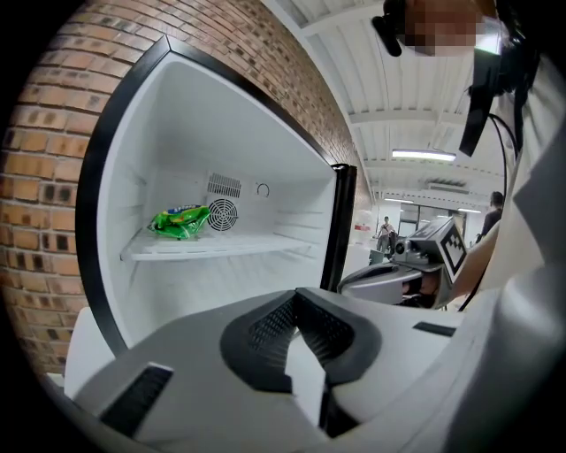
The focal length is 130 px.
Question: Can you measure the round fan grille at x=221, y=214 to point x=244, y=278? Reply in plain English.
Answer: They're about 21.6 cm apart.

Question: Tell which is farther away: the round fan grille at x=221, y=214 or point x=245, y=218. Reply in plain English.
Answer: The farther one is point x=245, y=218.

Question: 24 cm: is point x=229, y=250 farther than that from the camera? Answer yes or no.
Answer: No.

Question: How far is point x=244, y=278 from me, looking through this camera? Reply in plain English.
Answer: The depth is 39.2 cm.

